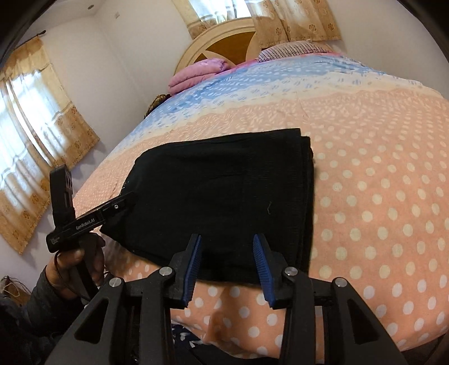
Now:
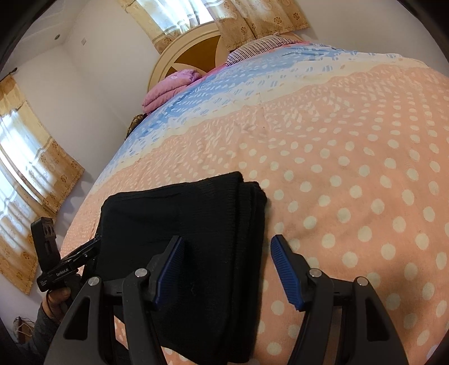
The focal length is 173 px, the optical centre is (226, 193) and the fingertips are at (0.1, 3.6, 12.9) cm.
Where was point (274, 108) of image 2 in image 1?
[310, 105]
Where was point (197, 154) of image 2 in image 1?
[243, 126]
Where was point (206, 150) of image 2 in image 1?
[250, 125]
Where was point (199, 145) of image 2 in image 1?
[244, 121]
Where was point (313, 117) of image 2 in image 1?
[344, 114]
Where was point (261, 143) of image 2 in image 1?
[304, 124]
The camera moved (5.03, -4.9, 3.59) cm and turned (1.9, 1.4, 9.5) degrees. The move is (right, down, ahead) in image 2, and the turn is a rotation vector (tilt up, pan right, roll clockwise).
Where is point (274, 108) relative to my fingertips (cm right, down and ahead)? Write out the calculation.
In image 1: (310, 105)
Lens distortion: too large to triangulate
Depth by eye: about 24.0 cm
Right of the camera: about 7.5 cm
Down from the camera: about -13.3 cm
Offset = (right, down, depth) - fingertips = (7.5, -13.3, 24.0) - (0.1, 3.6, 12.9) = (7.4, -16.9, 11.1) cm
Between the fingers? no
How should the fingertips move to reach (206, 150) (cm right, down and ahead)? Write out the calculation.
In image 1: (250, 125)
Lens distortion: too large to triangulate
Depth by eye: about 24.9 cm
Right of the camera: about -3.0 cm
Down from the camera: about -6.4 cm
Offset = (right, down, depth) - fingertips = (-3.0, -6.4, 24.9) - (0.1, 3.6, 12.9) = (-3.1, -10.0, 12.0) cm
Between the fingers? no
